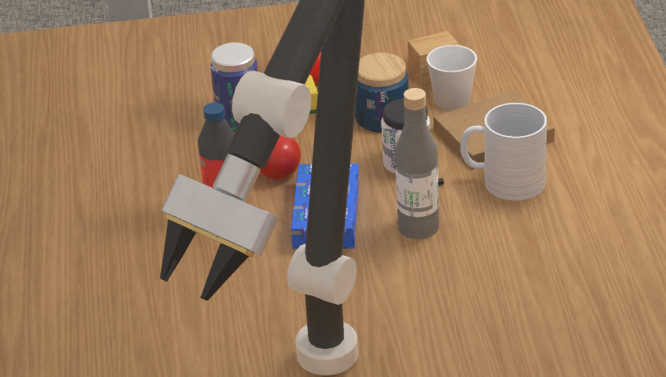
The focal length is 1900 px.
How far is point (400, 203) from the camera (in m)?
2.724
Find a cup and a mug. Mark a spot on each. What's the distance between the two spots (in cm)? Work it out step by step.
Cup: at (451, 75), depth ~ 295.6 cm
Mug: at (512, 151), depth ~ 275.8 cm
Difference in the image plane ~ 14.3 cm
Depth difference = 295.6 - 275.8 = 19.8 cm
Straight-line distance = sqrt(difference in the image plane**2 + depth difference**2) = sqrt(14.3**2 + 19.8**2) = 24.4 cm
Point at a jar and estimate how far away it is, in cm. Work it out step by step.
Pixel: (378, 87)
Opposite edges: (378, 132), (385, 53)
Apparent size = sqrt((385 - 378)**2 + (132 - 53)**2) = 79 px
Actual size ~ 12.3 cm
Distance = focal length * actual size / apparent size = 1900 * 12.3 / 79 = 295.8 cm
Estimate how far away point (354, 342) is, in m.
2.521
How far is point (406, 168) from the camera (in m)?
2.678
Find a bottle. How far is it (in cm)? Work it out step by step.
Pixel: (416, 171)
Opposite edges: (396, 164), (438, 162)
Apparent size = sqrt((438 - 396)**2 + (164 - 162)**2) = 42 px
Actual size ~ 5.9 cm
Distance = focal length * actual size / apparent size = 1900 * 5.9 / 42 = 266.9 cm
